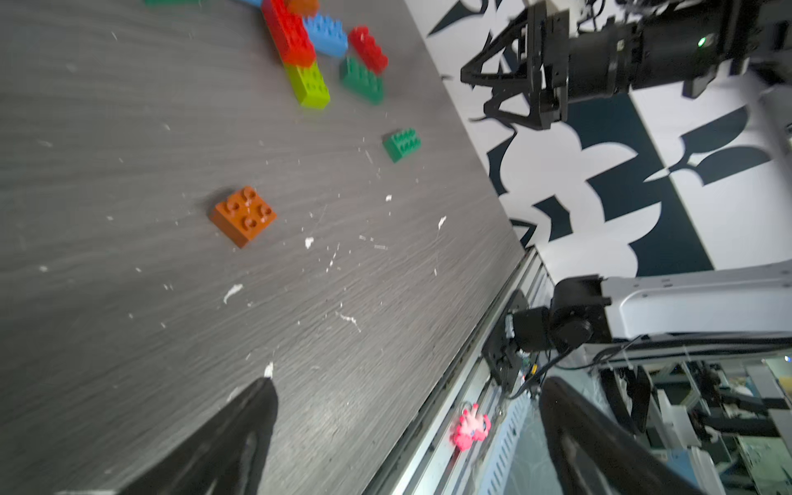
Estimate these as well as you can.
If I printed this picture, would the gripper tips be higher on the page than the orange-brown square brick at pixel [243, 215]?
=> No.
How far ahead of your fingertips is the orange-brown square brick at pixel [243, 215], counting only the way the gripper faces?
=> That'd be 12.9 cm.
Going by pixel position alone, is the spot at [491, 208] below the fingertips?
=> No.
